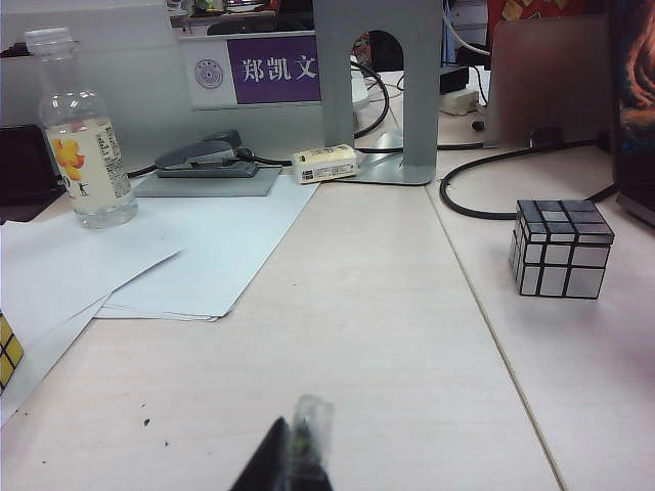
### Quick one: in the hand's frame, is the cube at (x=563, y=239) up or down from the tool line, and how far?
down by 0.093m

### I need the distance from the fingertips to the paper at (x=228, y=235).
about 0.406m

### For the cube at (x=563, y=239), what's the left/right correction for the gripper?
right by 0.171m

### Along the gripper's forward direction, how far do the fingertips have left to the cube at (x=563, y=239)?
about 0.233m

